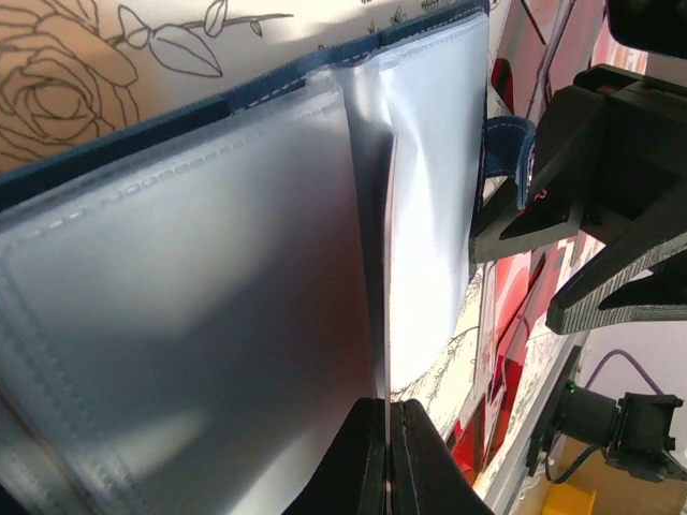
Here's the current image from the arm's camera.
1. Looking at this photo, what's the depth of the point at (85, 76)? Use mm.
59 millimetres
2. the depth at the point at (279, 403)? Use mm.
98 millimetres
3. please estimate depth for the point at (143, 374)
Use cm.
6.8 centimetres
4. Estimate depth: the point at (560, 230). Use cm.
19.5 centimetres
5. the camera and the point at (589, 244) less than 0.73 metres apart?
Yes
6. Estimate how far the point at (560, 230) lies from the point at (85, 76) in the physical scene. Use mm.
186 millimetres
